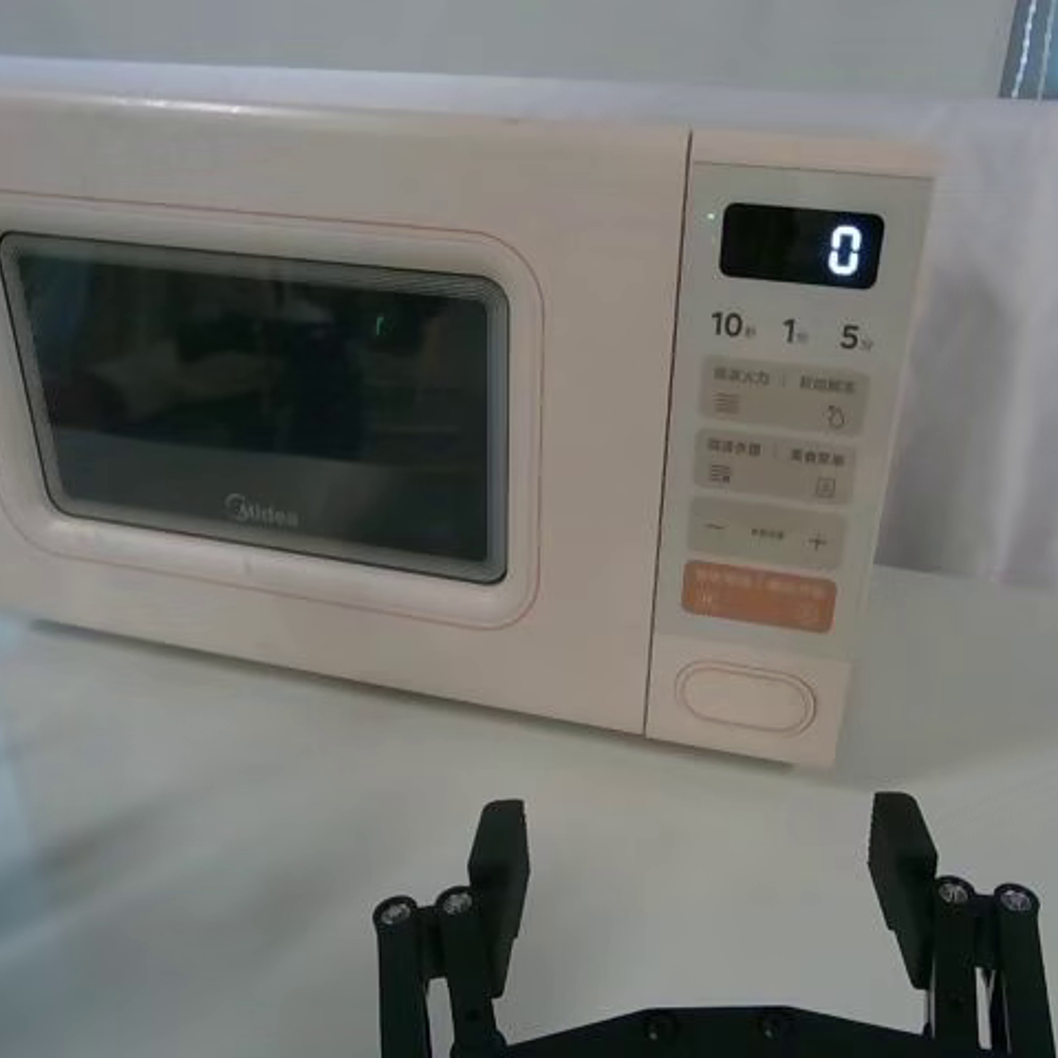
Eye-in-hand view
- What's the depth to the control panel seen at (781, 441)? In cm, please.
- 31.2cm
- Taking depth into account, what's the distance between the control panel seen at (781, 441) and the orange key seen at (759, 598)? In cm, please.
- 6.3cm
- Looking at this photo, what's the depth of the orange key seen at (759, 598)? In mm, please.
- 336mm
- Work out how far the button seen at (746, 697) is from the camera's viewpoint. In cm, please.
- 35.4cm
